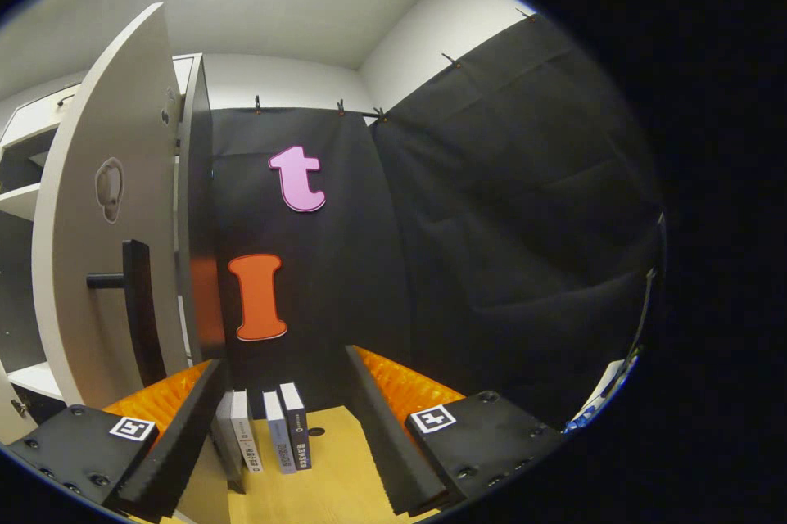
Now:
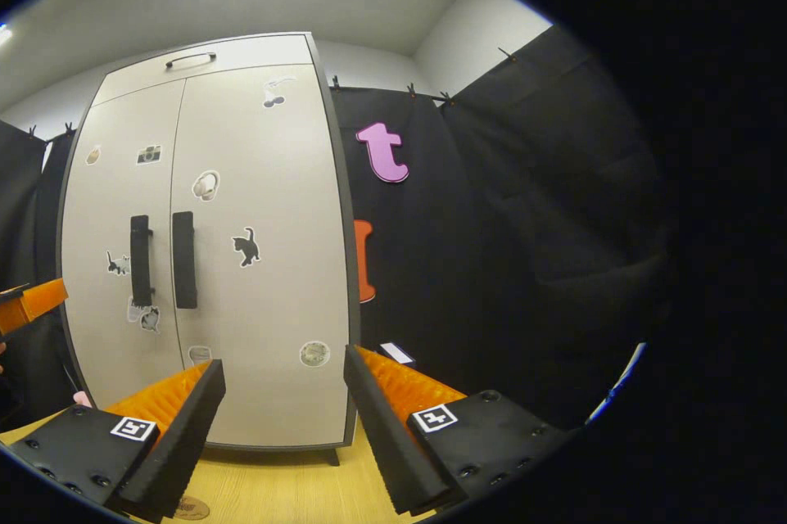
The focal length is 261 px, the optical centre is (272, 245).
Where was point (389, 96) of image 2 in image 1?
[313, 115]
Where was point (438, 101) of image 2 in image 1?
[370, 118]
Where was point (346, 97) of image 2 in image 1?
[264, 119]
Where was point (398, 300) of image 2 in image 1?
[311, 335]
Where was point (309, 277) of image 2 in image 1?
hidden
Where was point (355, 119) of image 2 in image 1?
[270, 143]
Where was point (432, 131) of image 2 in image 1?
[358, 152]
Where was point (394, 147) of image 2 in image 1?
[310, 173]
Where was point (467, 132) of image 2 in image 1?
[398, 150]
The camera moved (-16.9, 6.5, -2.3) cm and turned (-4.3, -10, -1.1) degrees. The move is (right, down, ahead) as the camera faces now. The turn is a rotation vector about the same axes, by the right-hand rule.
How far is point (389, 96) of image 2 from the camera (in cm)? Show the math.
Match in image 1: (313, 115)
Lens distortion: too large to triangulate
Depth: about 88.5 cm
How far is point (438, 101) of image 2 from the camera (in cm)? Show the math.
Match in image 1: (370, 118)
Lens distortion: too large to triangulate
Depth: about 88.4 cm
